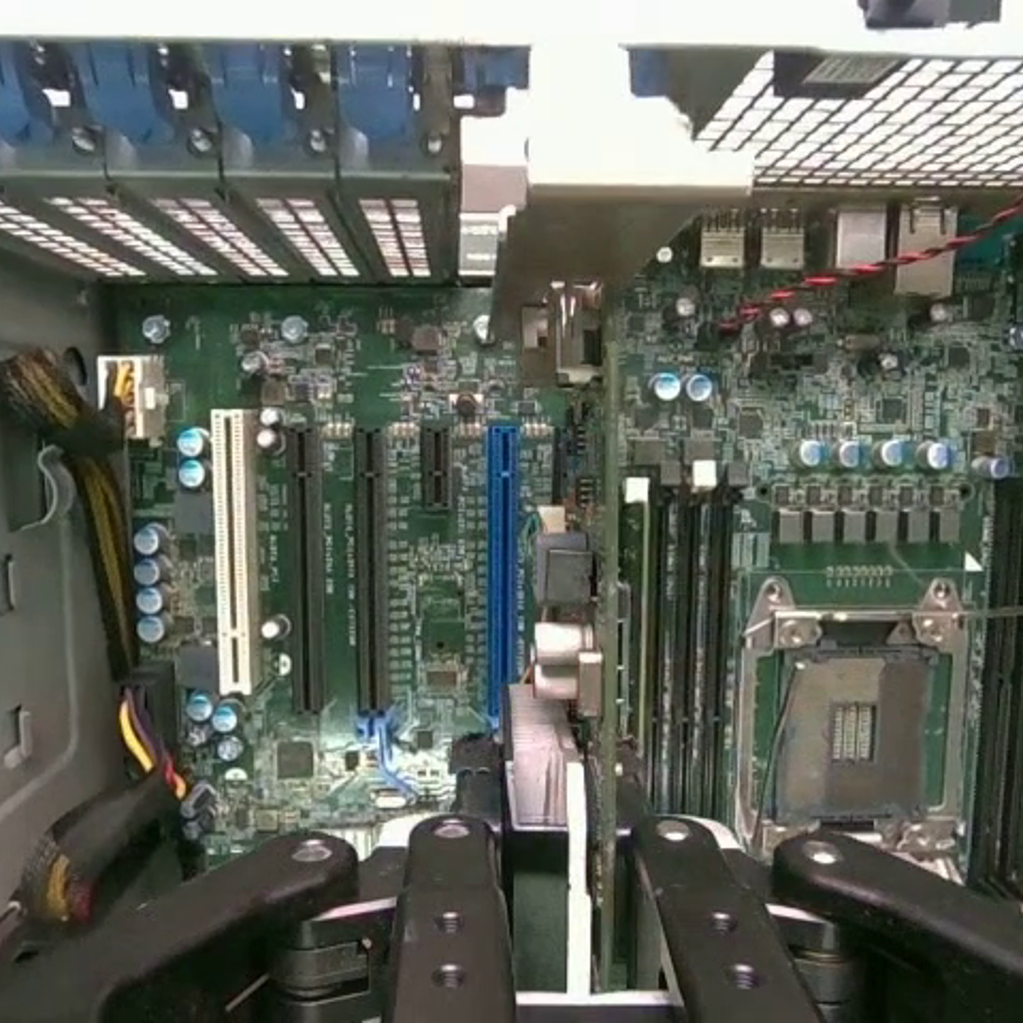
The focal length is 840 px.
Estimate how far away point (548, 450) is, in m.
0.26
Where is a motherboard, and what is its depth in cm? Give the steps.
Position in the image: (374, 495)
Opposite edges: (137, 555), (996, 544)
Apparent span = √((996 - 137)² + (555 - 544)²) = 859 px
Actual span ≈ 27.4 cm
Distance from the camera = focal length × actual span / apparent span = 840 × 27.4 / 859 = 26.8 cm
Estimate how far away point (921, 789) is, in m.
0.28
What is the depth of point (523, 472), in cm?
26.2
